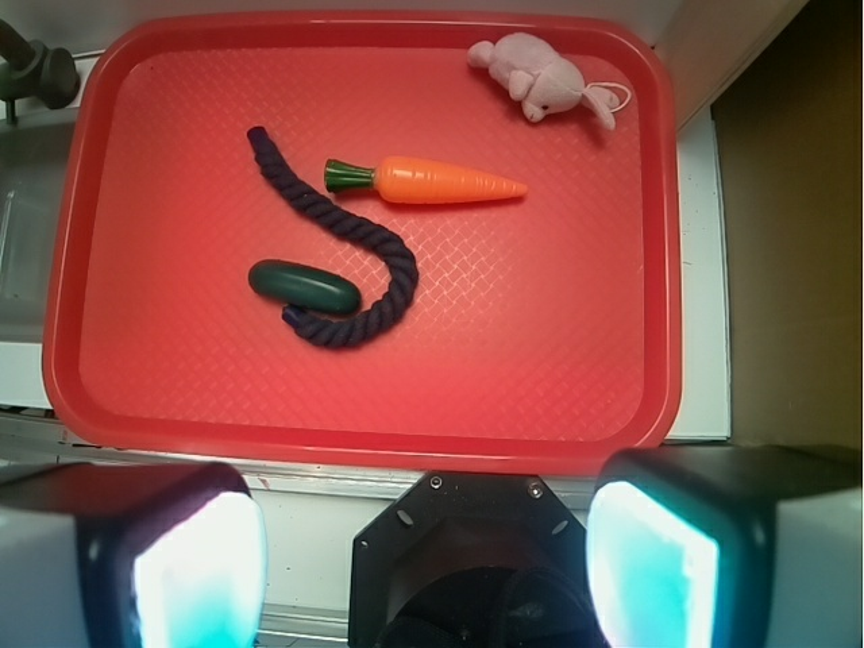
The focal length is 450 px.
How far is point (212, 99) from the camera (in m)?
0.308
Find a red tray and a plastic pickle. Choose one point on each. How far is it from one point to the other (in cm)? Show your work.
Red tray: at (567, 377), depth ≈ 28.2 cm
Plastic pickle: at (304, 288), depth ≈ 27.5 cm
Offset across the image ≈ 17.5 cm
Depth offset = 28.2 - 27.5 = 0.7 cm
Distance = √(offset across the image² + depth offset²) = √(17.5² + 0.7²) = 17.5 cm
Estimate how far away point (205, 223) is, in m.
0.300
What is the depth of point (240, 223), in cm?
29.9
